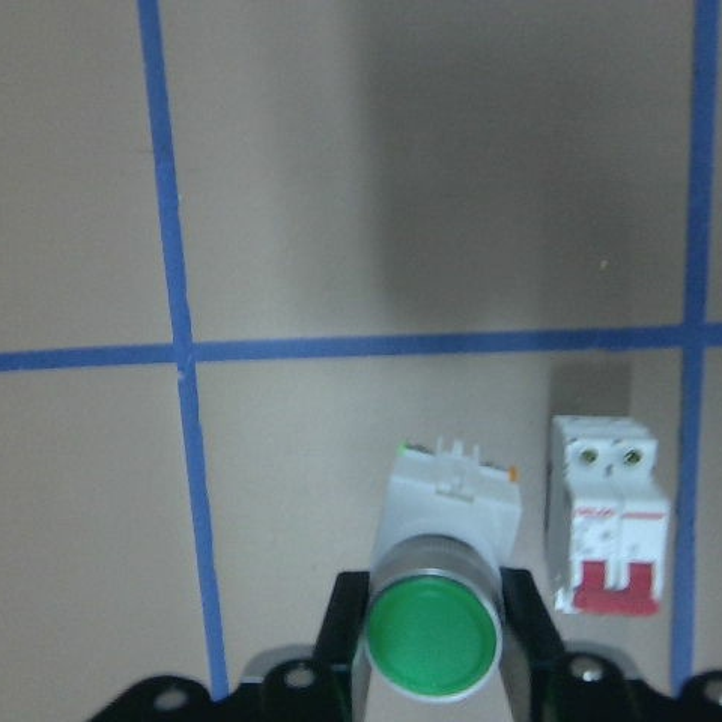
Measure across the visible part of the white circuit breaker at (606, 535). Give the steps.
True span ≈ 8.6 cm
Endpoints: (604, 613), (610, 416)
Span in pixels = sqrt((610 - 604)^2 + (613 - 416)^2) = 197 px
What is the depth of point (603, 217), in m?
0.308
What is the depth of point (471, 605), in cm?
13.6
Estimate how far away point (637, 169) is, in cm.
30.3
